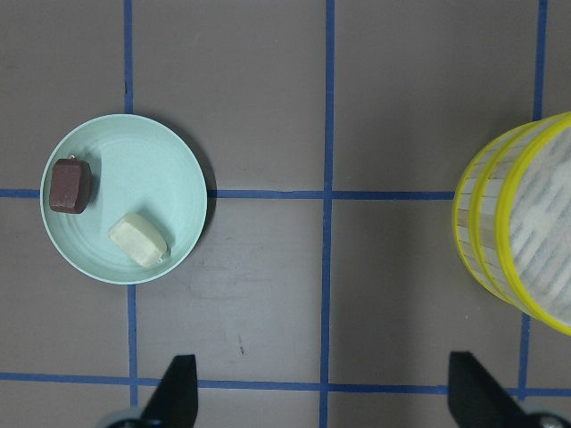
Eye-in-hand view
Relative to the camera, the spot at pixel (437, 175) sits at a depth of 487 mm.
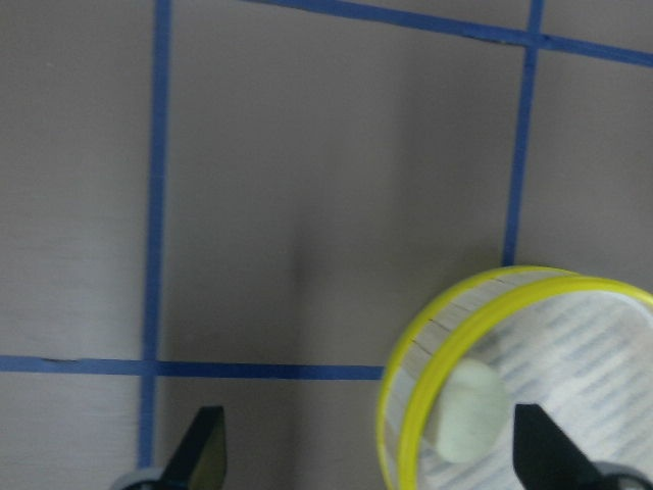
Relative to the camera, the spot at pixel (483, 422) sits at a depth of 297 mm.
